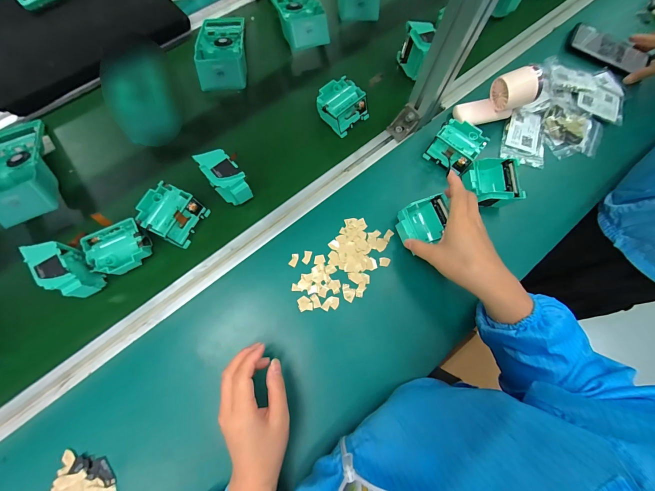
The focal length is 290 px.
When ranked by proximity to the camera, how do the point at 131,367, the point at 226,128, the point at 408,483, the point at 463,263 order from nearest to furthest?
the point at 408,483 < the point at 463,263 < the point at 131,367 < the point at 226,128

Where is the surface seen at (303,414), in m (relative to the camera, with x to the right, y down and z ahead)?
(-0.032, 0.230, 0.391)

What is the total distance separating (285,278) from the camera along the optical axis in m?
0.43

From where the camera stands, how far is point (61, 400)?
0.37 m

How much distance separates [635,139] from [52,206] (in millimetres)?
952

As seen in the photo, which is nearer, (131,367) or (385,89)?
(131,367)

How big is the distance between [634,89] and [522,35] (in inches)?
9.03

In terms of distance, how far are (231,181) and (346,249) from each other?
0.20 metres

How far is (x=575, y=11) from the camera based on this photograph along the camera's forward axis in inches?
23.33

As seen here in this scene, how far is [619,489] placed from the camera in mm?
144

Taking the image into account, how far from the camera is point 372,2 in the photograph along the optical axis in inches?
21.66

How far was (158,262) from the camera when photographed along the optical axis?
43.9 centimetres

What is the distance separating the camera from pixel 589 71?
21.16 inches

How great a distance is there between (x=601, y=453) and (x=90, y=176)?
2.261 ft

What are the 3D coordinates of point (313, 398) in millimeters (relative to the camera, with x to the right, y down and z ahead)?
(-20, 212, 397)

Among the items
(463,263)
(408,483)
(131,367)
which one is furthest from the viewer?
(131,367)

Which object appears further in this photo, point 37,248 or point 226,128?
point 226,128

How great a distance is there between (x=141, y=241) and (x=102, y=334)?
141 millimetres

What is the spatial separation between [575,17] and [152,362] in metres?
0.99

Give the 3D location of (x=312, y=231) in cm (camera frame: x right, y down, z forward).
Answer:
(-2.3, -2.2, 45.5)

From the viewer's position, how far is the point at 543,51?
1.821 feet

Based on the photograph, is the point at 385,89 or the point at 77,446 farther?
the point at 385,89

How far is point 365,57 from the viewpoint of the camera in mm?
581
